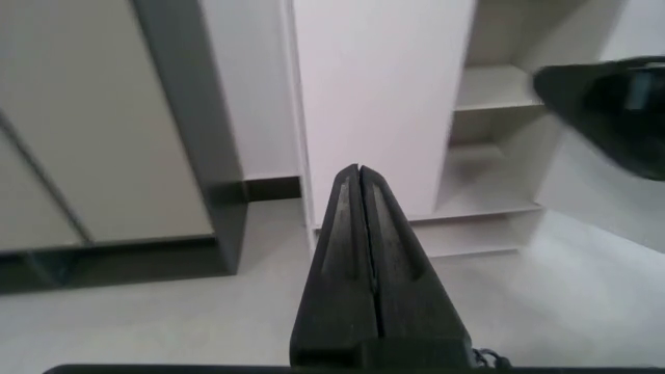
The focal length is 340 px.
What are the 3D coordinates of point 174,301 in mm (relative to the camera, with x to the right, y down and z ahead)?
(-303, 212, 659)

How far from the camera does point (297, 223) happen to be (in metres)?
0.81

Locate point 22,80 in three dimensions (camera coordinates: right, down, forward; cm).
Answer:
(-38.8, -14.1, 42.6)

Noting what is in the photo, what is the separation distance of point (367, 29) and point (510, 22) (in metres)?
0.39

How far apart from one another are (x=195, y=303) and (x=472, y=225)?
59.2 centimetres

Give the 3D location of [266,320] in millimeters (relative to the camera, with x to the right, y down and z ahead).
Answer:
(-117, 235, 626)

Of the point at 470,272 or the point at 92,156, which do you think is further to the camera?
the point at 470,272

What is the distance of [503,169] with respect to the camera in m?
0.70

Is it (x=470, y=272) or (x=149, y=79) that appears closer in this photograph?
(x=149, y=79)

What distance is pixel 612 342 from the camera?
580 mm

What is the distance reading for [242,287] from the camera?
0.68m

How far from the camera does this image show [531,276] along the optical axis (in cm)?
68.0

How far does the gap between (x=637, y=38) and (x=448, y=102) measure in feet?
0.85

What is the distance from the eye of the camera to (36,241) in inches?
23.33

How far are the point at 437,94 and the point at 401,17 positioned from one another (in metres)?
0.12

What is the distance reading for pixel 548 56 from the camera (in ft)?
1.93

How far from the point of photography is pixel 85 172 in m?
0.51

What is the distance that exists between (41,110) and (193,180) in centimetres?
21.1

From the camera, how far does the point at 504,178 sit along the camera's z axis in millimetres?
691

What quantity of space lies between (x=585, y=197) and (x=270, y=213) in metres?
0.64

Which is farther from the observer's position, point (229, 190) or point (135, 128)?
point (229, 190)
